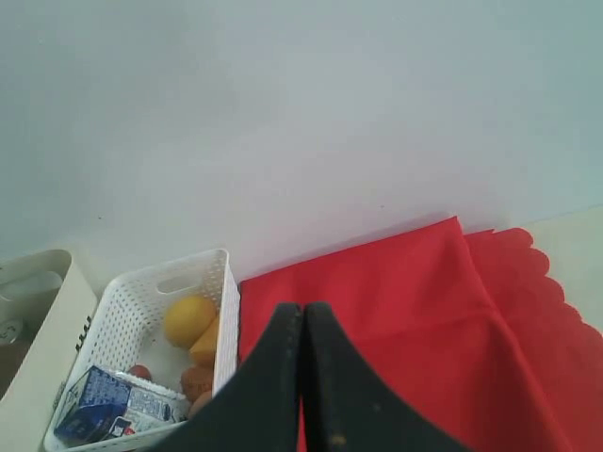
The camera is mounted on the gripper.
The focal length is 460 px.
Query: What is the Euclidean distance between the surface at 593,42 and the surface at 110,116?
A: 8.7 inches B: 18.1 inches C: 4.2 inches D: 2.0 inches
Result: B
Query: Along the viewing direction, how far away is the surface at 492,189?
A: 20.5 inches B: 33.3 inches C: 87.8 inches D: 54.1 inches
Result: A
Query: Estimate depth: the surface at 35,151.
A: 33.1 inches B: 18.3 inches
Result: B
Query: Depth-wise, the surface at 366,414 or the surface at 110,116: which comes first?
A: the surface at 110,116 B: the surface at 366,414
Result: B
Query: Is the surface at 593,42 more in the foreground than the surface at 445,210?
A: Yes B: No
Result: A
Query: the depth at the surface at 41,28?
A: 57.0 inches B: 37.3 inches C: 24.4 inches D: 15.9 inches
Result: D
